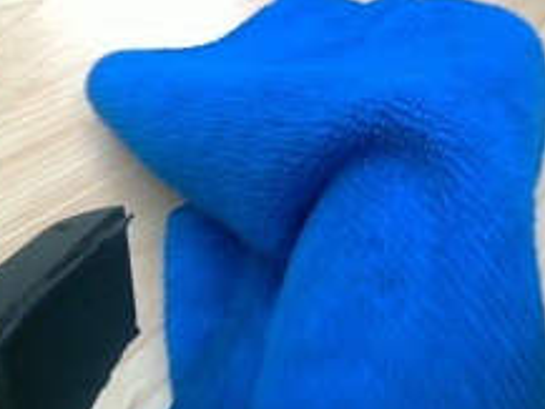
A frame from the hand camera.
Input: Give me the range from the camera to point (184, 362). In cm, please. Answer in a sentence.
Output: Looking through the camera, point (184, 362) is about 13.1 cm away.
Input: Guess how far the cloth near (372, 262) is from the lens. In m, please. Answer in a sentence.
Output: The distance from the camera to the cloth near (372, 262) is 0.092 m.
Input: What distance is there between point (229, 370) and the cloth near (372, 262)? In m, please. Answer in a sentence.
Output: A straight line from point (229, 370) to the cloth near (372, 262) would be 0.033 m long.
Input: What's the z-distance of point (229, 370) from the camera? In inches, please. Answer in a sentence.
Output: Point (229, 370) is at a depth of 4.0 in.
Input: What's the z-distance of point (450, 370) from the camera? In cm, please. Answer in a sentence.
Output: The z-distance from the camera to point (450, 370) is 8.1 cm.
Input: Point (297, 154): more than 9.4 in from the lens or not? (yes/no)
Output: No
